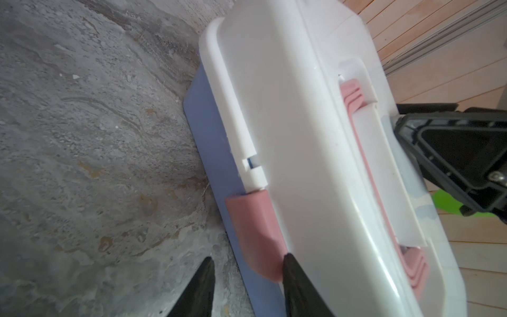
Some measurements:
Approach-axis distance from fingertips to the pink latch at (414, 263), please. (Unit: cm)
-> 1.0 cm
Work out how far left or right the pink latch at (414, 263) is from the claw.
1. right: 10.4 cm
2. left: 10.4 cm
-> 1
